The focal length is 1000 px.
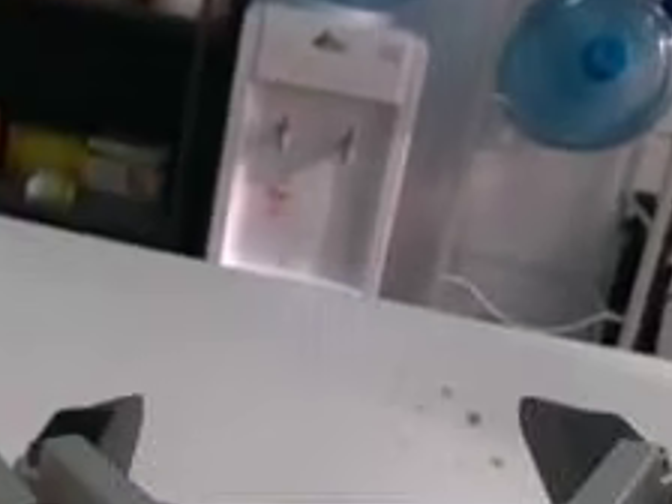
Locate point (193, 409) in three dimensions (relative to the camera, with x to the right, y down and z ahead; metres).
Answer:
(-0.072, 0.079, 0.502)

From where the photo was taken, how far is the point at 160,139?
193.0 centimetres

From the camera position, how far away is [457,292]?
186.8 centimetres

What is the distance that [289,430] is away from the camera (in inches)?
19.79

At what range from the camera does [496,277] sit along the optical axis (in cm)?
199.9

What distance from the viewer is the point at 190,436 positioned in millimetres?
477

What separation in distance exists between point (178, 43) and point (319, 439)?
149.0 cm

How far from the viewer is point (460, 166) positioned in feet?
6.34

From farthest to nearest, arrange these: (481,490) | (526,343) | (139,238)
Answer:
(139,238) > (526,343) > (481,490)

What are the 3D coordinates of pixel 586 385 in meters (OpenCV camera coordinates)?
(0.154, 0.082, 0.628)

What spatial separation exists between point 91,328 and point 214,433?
119 millimetres

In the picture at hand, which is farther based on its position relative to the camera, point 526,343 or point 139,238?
point 139,238

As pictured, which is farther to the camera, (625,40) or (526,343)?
(625,40)

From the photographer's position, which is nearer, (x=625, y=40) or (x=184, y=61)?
(x=625, y=40)

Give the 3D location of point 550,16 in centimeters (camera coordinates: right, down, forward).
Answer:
(33.5, -37.1, 155.9)

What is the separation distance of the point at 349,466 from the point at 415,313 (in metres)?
0.21

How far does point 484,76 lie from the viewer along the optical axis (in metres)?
1.65

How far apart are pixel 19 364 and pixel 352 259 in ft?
3.85

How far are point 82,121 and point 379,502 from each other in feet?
5.30

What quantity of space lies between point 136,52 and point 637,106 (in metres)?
0.94

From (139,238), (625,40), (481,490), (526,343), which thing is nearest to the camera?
(481,490)

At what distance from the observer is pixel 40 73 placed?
1.92m

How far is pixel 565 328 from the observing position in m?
1.94
